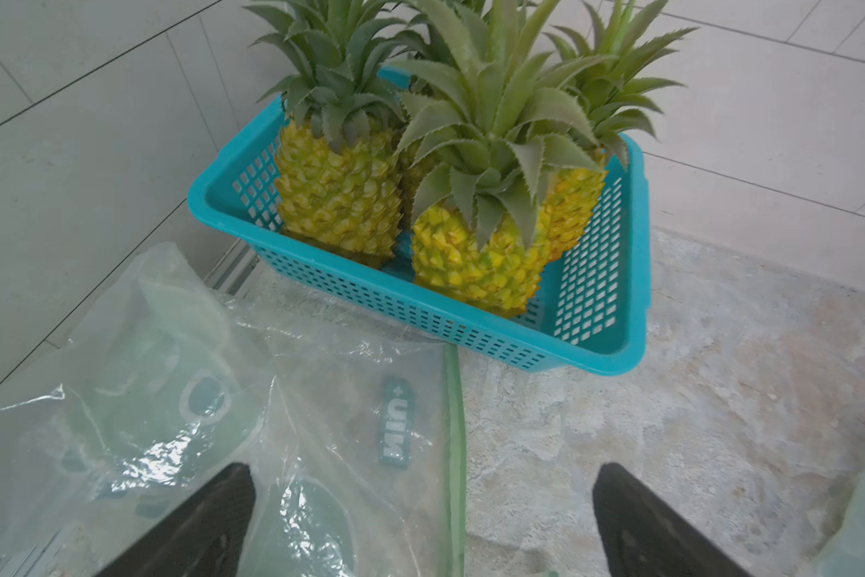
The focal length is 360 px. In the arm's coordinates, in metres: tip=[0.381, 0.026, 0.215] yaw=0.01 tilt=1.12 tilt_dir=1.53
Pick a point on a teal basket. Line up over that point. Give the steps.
Teal basket: pixel (580, 325)
Spot straight below the gripper: (396, 527)
Gap right in the picture ≈ 0.144 m
Gap up in the picture ≈ 0.128 m
Picture right, in the arm's axes = (cos(yaw), sin(yaw)) = (cos(0.01), sin(0.01)) = (1.000, 0.010)
Picture up, in the arm's axes = (-sin(yaw), cos(yaw)) = (-0.010, 1.000)
Move = gap right · picture right + gap up · picture up = 0.144 · (1.000, 0.010) + 0.128 · (-0.010, 1.000) = (0.143, 0.129) m
Target = tip + move = (0.381, 0.026) + (0.143, 0.129) = (0.524, 0.155) m
Distance to move = √(0.143² + 0.129²) = 0.193 m
Lined up before moving (within 0.02 m)? 0.193 ≥ 0.02, so no
